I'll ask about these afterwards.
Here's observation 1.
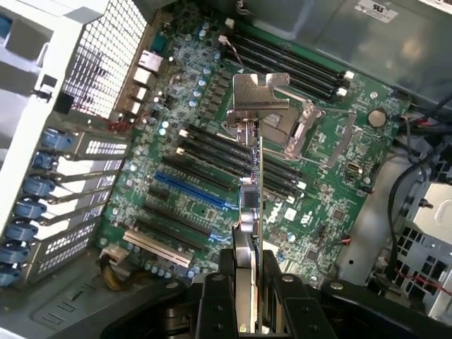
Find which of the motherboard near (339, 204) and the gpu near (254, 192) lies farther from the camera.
The motherboard
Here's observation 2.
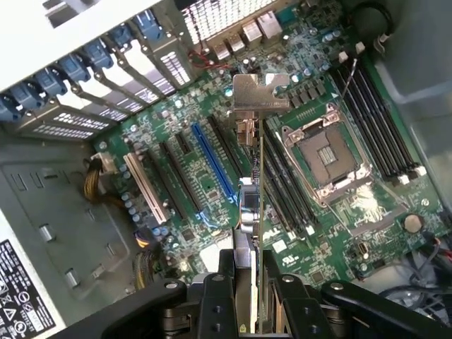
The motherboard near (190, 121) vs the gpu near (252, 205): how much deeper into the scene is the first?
17.1 cm
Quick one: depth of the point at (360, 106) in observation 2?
30.1 cm
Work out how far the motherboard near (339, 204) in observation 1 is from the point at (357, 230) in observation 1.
4.6 cm
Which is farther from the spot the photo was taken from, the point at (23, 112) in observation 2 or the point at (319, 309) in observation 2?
The point at (23, 112) in observation 2
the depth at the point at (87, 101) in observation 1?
24.9 cm
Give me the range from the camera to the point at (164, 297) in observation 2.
9.3 cm
